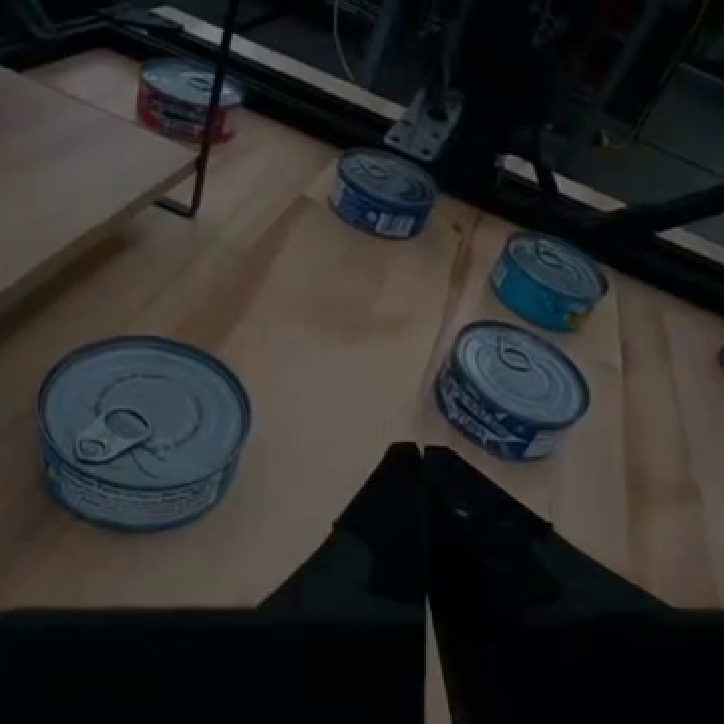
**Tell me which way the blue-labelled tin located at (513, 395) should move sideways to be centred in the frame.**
left

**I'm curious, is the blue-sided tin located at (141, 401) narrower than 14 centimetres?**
yep

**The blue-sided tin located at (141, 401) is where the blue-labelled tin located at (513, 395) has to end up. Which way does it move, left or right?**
left

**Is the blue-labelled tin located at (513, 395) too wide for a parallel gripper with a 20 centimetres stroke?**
nope

